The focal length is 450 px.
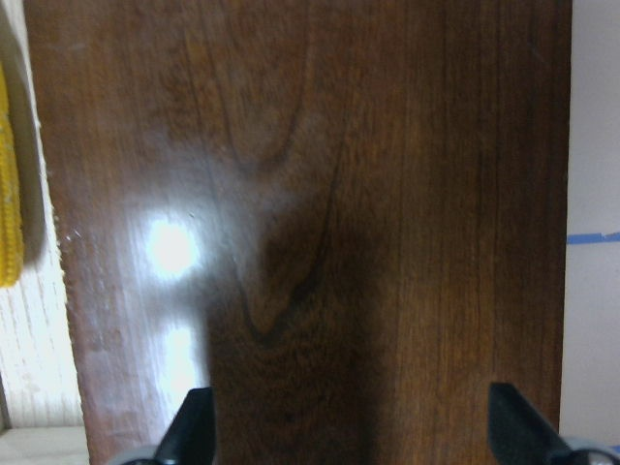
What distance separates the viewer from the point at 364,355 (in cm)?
24.3

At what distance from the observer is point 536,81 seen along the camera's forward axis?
224 millimetres

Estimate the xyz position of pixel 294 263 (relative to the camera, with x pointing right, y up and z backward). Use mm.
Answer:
(-10, -15, -233)

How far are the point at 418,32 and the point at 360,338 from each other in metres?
0.158

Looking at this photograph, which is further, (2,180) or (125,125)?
(2,180)

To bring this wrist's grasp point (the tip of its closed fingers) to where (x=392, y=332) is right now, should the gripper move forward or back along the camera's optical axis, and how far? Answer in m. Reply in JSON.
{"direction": "forward", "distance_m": 0.081}

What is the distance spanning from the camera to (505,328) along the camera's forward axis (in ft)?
0.798

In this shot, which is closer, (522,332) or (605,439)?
(522,332)

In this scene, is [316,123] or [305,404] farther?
[305,404]

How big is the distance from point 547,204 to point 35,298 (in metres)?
0.351

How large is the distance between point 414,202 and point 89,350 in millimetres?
186

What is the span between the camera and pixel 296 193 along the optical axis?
227mm

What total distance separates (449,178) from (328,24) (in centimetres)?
9.6

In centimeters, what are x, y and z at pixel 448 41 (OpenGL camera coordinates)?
(6.6, 9.4, -21.9)

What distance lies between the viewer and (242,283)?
23.4cm

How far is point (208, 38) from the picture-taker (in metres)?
0.215

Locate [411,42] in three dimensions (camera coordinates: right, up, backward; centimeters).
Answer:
(4.8, 9.4, -21.9)

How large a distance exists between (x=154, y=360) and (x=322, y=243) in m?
0.109

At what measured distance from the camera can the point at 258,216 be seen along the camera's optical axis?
0.229m

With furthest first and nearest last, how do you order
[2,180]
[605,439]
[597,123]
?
[605,439], [597,123], [2,180]

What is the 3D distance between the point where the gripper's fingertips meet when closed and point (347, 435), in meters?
0.106

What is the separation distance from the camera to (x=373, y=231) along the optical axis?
23.2 centimetres

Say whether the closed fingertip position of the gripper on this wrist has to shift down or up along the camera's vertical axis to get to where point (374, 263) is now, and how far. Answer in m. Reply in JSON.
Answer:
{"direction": "up", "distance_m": 0.042}

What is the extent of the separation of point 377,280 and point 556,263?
3.77 inches

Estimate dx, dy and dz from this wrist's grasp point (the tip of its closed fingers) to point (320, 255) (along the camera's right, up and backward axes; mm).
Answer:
(-9, 47, -73)

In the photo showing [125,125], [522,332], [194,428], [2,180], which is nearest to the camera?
[194,428]

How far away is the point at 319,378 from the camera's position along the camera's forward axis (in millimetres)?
244
